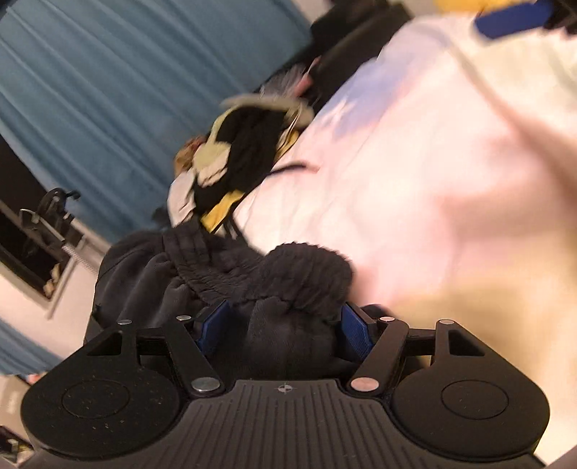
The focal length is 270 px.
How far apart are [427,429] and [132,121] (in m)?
1.42

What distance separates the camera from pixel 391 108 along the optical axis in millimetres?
311

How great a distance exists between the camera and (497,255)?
0.480 feet

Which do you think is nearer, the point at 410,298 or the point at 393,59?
the point at 410,298

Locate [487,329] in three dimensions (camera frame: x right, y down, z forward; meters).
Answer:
(0.130, 0.055, 0.129)

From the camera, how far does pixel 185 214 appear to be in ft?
3.16

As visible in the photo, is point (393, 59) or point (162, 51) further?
point (162, 51)

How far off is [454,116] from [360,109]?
160 millimetres

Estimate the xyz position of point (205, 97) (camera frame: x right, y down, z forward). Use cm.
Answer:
(-39.4, -73.7, 118.9)

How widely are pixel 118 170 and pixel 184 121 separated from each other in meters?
0.41

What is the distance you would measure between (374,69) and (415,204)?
1.173 feet

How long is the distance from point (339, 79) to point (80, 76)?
1.19 metres

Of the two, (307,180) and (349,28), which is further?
(349,28)

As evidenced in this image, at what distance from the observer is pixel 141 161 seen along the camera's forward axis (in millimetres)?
1144

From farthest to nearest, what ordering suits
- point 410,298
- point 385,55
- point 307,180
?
point 385,55
point 307,180
point 410,298

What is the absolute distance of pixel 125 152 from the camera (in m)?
1.09

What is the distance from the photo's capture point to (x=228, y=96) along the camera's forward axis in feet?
4.05

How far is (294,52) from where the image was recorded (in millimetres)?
1308

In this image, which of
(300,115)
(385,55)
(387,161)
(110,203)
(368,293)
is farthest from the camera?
(110,203)

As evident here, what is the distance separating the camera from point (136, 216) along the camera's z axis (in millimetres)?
1208

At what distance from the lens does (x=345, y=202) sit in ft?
0.90

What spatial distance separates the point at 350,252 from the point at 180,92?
129.6cm

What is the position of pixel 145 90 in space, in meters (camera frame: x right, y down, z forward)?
(-0.668, -0.742, 1.037)
